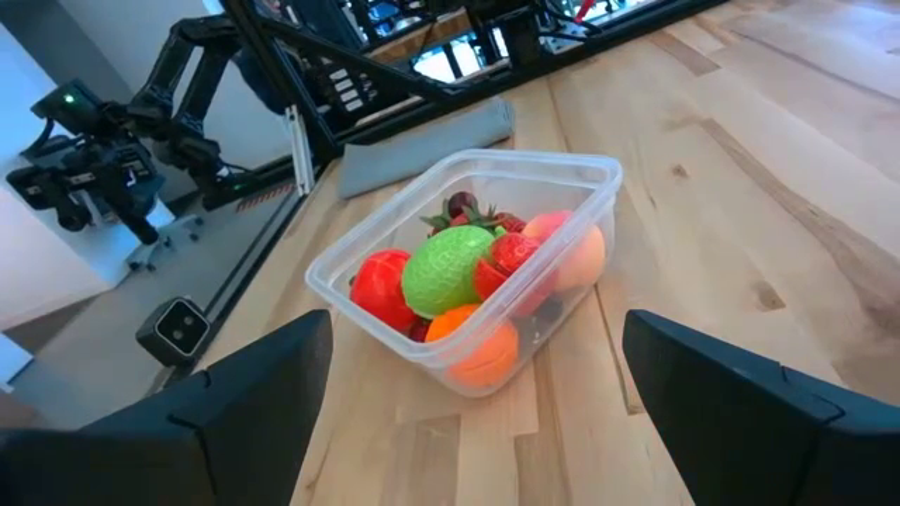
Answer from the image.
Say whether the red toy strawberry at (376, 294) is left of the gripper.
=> Yes.
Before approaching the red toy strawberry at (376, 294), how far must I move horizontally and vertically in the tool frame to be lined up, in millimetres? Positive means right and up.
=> -58, -77
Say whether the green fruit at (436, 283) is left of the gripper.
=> Yes.
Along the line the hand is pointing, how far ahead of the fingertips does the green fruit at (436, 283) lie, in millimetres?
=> 155
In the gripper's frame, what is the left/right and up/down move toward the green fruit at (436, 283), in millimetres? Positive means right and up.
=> -18, -59
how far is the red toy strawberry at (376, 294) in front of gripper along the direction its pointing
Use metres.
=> 0.177
